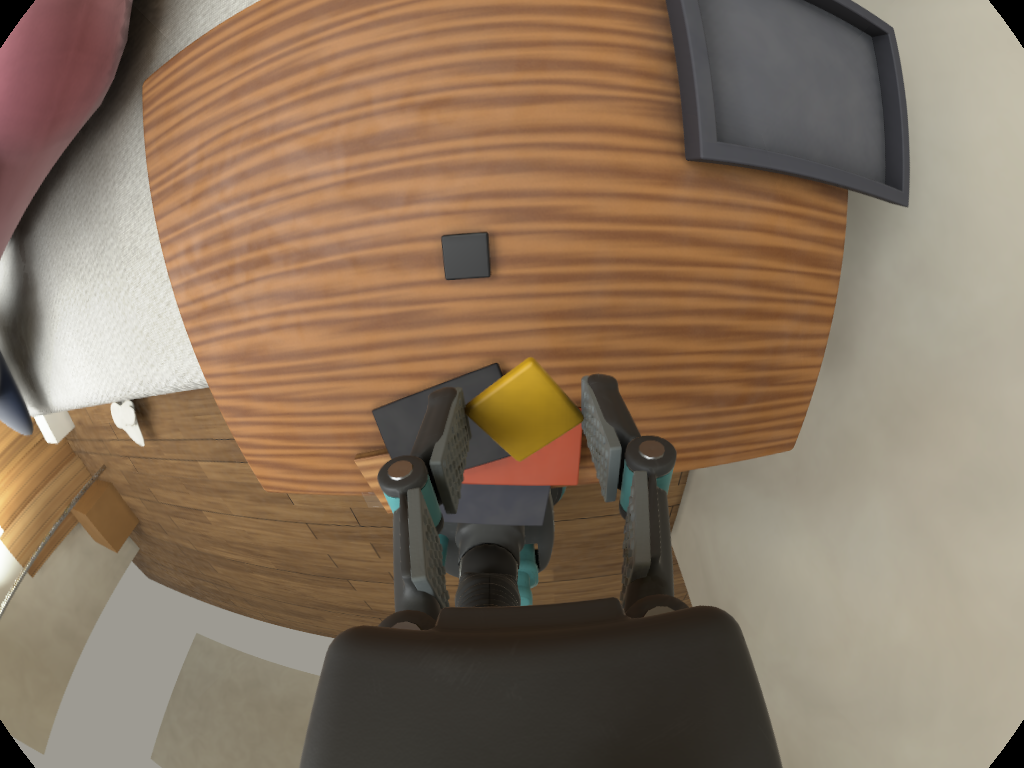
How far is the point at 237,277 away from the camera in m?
0.263

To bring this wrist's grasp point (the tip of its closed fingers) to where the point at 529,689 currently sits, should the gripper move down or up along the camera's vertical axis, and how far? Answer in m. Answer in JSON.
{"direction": "down", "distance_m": 0.026}

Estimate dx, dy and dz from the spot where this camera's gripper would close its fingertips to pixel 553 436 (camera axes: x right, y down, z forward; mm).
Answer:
(12, 5, 12)

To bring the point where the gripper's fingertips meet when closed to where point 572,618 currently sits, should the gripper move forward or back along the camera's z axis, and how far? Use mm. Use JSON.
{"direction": "back", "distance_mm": 83}

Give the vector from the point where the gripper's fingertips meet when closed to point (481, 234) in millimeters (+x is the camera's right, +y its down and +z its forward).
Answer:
(-27, -124, 115)

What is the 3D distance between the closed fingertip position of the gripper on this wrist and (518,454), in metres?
0.022

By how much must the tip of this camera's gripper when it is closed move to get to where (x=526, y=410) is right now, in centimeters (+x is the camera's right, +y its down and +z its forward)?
(0.1, -0.6, 0.6)

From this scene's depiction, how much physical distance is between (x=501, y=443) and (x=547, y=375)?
3.5cm

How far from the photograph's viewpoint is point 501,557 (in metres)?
0.662

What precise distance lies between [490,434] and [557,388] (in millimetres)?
33

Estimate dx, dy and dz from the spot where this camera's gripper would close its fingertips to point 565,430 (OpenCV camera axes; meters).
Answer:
(0.017, 0.003, 0.011)

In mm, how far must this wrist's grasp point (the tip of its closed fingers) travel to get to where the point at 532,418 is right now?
9

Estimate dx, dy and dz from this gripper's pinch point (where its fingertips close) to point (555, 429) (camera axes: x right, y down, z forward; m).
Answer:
(0.012, 0.002, 0.010)

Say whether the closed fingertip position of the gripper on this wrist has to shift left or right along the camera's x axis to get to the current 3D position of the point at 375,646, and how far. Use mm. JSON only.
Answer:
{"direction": "left", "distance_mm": 26}

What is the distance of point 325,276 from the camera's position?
269 millimetres

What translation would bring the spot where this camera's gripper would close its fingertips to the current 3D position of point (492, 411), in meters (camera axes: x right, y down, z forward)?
(-0.012, -0.005, 0.006)

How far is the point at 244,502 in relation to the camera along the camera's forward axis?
4.825ft

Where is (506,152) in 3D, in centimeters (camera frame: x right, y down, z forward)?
(-0.4, -16.4, 22.6)

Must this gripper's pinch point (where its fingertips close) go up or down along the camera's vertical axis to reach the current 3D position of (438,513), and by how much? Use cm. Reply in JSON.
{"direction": "down", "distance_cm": 2.5}

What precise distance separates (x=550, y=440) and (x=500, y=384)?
3.3 cm
